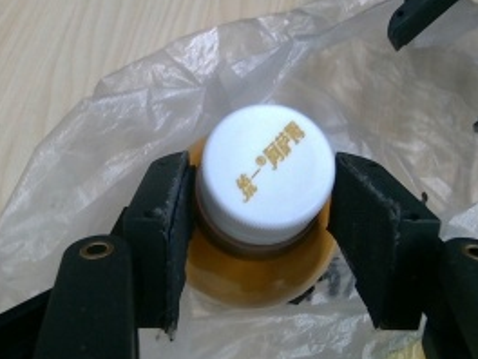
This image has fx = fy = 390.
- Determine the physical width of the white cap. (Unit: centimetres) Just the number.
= 2.6
